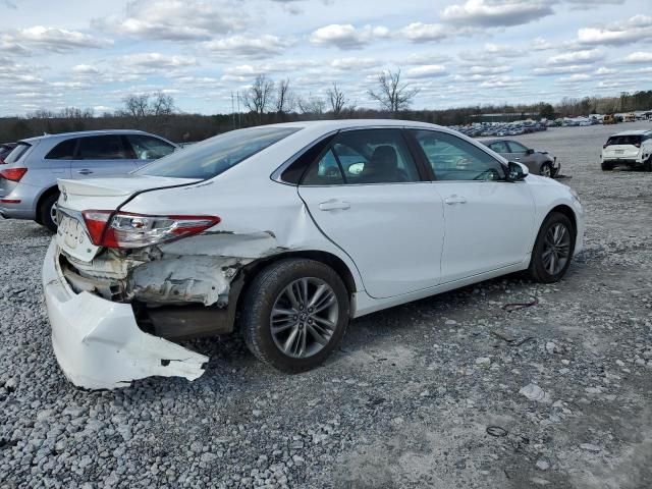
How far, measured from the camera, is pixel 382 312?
15.6ft

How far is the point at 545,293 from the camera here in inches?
203

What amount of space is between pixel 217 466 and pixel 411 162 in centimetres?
254

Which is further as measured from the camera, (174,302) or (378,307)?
(378,307)

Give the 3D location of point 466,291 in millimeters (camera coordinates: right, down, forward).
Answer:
(1341, 454, 5262)

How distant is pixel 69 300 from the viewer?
320 cm

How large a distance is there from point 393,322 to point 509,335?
91 centimetres

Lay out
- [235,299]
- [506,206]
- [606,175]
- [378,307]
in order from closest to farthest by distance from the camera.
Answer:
[235,299], [378,307], [506,206], [606,175]

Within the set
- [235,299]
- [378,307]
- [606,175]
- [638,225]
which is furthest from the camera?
[606,175]

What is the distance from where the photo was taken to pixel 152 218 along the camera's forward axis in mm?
2943

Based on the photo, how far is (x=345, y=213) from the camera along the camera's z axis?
3.62 m

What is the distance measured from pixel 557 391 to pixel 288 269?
5.87 ft

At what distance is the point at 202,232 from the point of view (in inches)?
120

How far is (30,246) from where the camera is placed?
8.22m

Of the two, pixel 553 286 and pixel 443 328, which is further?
pixel 553 286

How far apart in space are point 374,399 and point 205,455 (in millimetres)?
1047

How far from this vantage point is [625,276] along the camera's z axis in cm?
575

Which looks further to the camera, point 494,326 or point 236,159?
point 494,326

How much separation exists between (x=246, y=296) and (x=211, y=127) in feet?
190

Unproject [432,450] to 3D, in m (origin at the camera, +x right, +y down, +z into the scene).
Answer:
(0.54, 1.04, 2.78)

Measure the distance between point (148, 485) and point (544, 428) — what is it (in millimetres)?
2038

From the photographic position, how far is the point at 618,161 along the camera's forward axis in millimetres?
20188

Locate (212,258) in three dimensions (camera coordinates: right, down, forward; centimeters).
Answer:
(-65, 8, 315)
